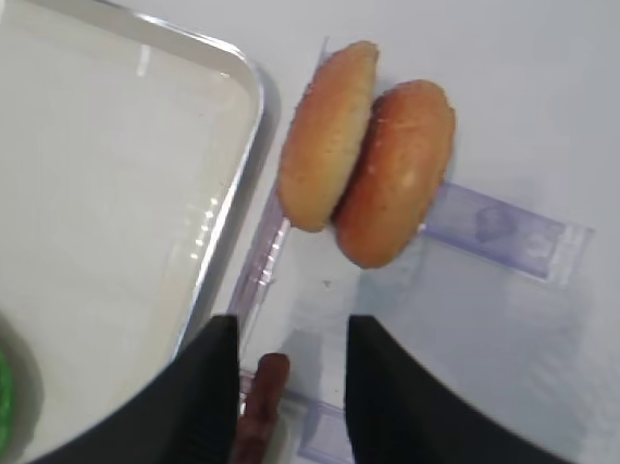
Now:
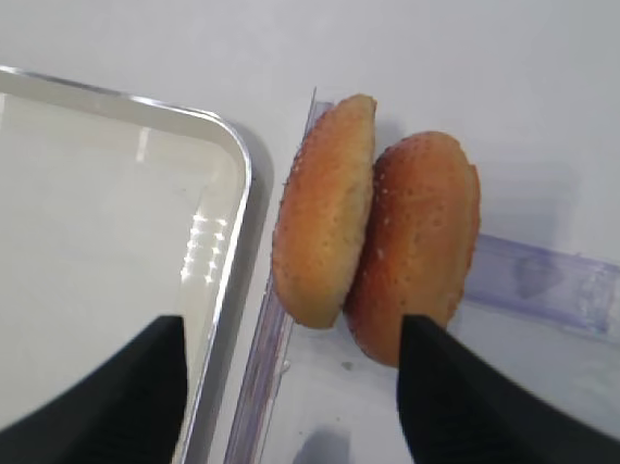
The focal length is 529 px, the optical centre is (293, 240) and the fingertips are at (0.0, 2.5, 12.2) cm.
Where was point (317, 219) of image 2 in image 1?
[322, 131]
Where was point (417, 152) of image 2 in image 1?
[408, 93]
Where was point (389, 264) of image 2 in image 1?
[377, 177]
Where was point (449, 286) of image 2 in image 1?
[423, 197]
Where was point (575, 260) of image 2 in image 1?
[528, 214]
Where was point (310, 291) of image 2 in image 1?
[310, 191]
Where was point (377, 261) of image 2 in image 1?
[367, 175]
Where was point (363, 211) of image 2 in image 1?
[361, 129]
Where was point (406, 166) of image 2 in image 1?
[398, 102]
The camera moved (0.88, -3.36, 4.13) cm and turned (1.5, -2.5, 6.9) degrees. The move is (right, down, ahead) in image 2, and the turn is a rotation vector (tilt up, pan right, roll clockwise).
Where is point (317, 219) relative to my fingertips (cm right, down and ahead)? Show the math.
Same point in image 1: (322, 131)
Lens distortion: small
Corrected for the turn = (322, 131) rotated by (-1.5, 2.5, -6.9) degrees = (332, 141)
Parallax in y = 141 - 219 = -78 px
Pixels from centre = 141 - 240 = -99 px
Depth = (focal length * move down - pixels from centre * move ahead) / parallax = (529 * (-3.36) - (-99) * 4.13) / (-78) = (-1777.44 - (-408.87)) / (-78) = -1368.57 / (-78) = 17.5 cm
Right of the camera = (x - centre x) * depth / focal length = (317 - 293) * 17.5 / 529 = 0.8 cm
Down from the camera = (y - centre y) * depth / focal length = (219 - 240) * 17.5 / 529 = -0.7 cm
Offset = (right, down, depth) - fingertips = (0.8, -0.7, 17.5) - (0.0, 2.5, 12.2) = (0.8, -3.2, 5.3) cm
Would the fingertips close on that exact spot? no
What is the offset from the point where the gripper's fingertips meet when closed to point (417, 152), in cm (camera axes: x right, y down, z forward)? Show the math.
Same point in image 1: (408, 93)
Lens distortion: small
Corrected for the turn = (408, 93) rotated by (-1.5, 2.5, -6.9) degrees = (414, 92)
Parallax in y = 92 - 152 = -60 px
Pixels from centre = 92 - 240 = -148 px
Depth = (focal length * move down - pixels from centre * move ahead) / parallax = (529 * (-3.36) - (-148) * 4.13) / (-60) = (-1777.44 - (-611.24)) / (-60) = -1166.2 / (-60) = 19.4 cm
Right of the camera = (x - centre x) * depth / focal length = (417 - 293) * 19.4 / 529 = 4.5 cm
Down from the camera = (y - centre y) * depth / focal length = (152 - 240) * 19.4 / 529 = -3.2 cm
Offset = (right, down, depth) - fingertips = (4.5, -3.2, 19.4) - (0.0, 2.5, 12.2) = (4.5, -5.7, 7.2) cm
Would the fingertips close on that exact spot? no
